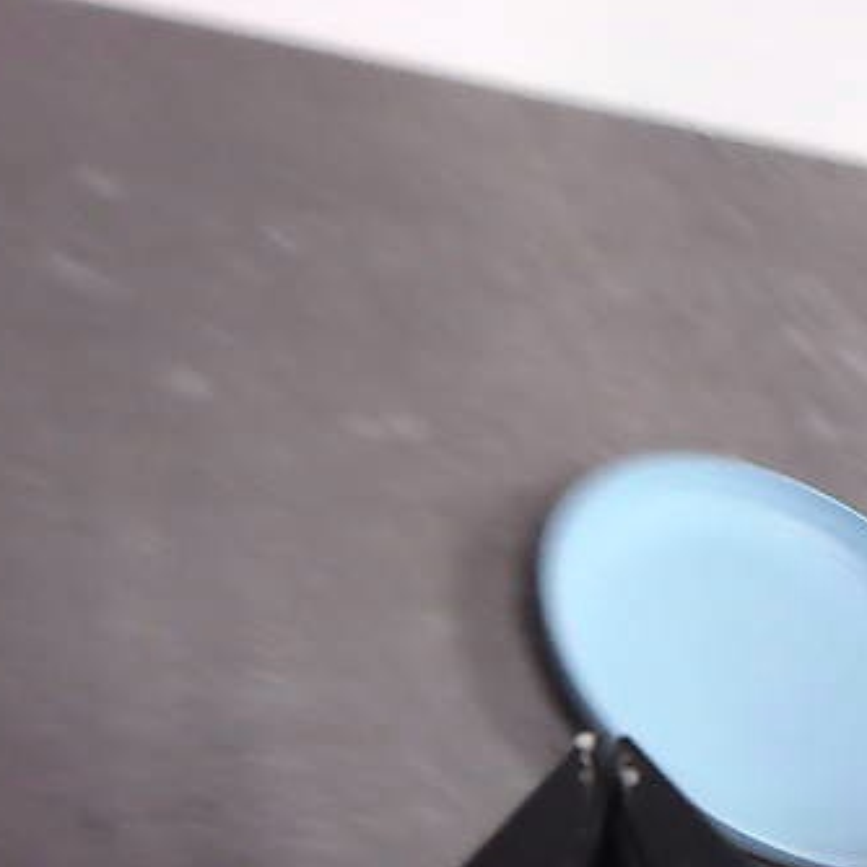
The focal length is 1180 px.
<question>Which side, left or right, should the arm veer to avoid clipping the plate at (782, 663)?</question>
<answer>Left.</answer>
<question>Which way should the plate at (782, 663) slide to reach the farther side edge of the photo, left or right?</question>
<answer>Left.</answer>
